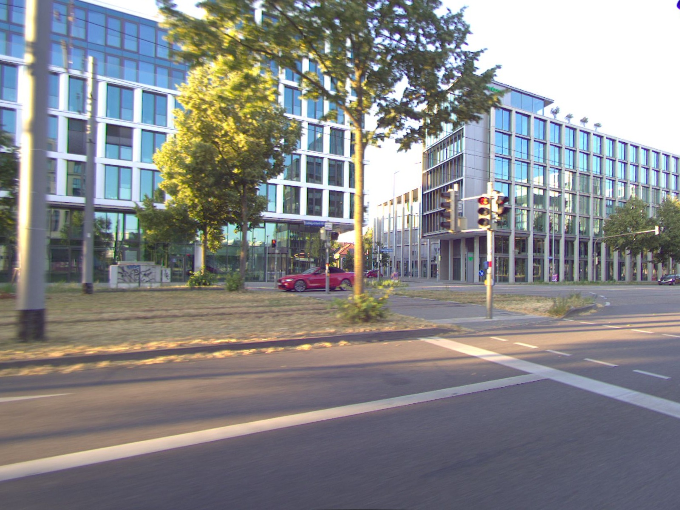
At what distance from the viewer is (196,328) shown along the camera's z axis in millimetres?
7608

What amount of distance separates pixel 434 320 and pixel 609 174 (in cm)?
8009

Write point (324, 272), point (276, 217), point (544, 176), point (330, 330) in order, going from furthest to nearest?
point (544, 176) > point (276, 217) > point (324, 272) > point (330, 330)

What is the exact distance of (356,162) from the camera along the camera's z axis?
29.8ft

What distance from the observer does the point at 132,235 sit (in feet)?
132

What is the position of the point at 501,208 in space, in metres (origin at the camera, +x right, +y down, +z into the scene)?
(4.20, -1.15, 10.67)

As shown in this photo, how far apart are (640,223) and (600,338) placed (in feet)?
188

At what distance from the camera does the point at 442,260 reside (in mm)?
73984

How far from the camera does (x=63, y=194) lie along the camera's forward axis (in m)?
36.1

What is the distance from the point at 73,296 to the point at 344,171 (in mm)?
35731

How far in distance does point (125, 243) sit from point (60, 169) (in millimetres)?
7661

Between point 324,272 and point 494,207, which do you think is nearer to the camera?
point 494,207

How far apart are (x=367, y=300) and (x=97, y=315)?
6369 millimetres

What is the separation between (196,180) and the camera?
62.9ft

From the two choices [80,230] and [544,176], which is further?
[544,176]

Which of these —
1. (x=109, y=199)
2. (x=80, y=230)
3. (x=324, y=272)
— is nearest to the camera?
(x=80, y=230)

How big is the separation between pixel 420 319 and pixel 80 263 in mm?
13642

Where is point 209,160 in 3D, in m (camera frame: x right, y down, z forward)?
(-5.17, -3.60, 16.97)

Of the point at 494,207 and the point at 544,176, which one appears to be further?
the point at 544,176

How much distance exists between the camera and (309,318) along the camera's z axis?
9.23 meters

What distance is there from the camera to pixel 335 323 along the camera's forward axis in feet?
27.4

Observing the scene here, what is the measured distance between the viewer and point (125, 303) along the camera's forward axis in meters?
12.5

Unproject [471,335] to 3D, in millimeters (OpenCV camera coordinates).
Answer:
(2593, 1531, 8129)
